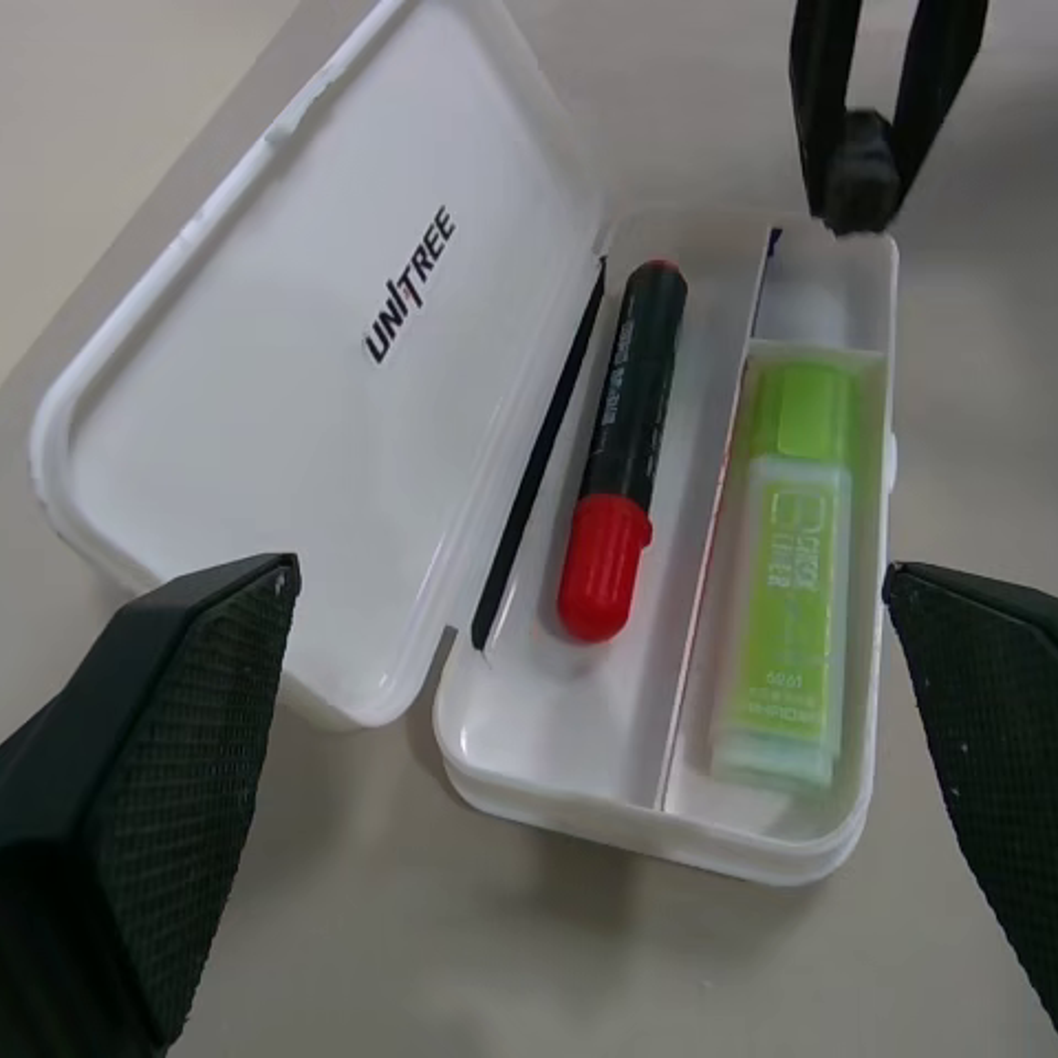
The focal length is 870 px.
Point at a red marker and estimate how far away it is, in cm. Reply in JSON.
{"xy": [609, 538], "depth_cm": 19.7}
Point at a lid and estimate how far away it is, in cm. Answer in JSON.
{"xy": [325, 375], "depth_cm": 16.6}
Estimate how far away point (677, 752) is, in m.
0.181
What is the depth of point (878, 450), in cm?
21.7
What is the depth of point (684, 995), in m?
0.155
